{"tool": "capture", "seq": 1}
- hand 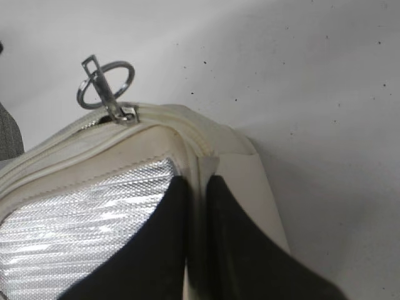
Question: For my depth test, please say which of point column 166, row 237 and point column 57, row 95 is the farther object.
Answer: Point column 57, row 95 is further away.

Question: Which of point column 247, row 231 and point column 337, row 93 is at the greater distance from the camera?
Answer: Probably point column 337, row 93.

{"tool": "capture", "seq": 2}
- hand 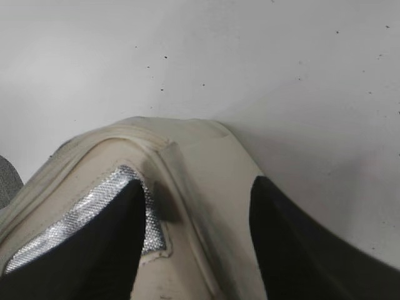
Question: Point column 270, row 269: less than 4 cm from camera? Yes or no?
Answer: no

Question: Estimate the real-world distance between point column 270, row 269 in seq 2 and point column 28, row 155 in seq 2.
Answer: It comes to 29.9 cm.

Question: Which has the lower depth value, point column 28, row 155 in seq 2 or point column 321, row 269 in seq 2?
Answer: Going with point column 321, row 269 in seq 2.

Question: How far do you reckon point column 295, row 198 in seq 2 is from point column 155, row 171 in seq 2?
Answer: It's about 13.1 cm.

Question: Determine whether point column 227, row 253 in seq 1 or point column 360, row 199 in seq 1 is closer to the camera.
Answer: Point column 227, row 253 in seq 1 sits closer.

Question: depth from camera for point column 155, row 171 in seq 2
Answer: Somewhere near 12.3 cm.

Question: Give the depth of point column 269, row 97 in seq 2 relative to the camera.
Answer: 22.1 cm.

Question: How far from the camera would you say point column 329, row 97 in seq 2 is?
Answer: Close to 20.5 cm.

